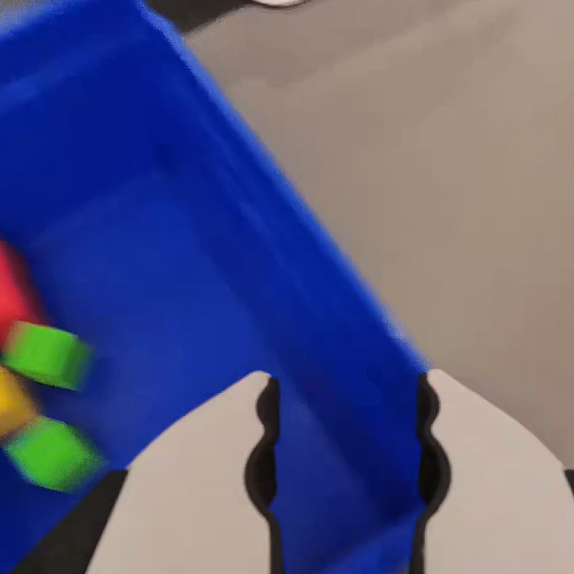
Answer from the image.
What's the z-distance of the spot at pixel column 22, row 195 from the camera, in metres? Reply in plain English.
The camera is 0.34 m from the spot at pixel column 22, row 195.
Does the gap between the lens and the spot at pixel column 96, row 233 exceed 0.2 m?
yep
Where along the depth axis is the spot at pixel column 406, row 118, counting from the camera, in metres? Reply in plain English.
Roughly 0.37 m from the viewpoint.
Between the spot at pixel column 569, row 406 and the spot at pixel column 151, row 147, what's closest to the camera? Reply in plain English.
The closer one is the spot at pixel column 569, row 406.
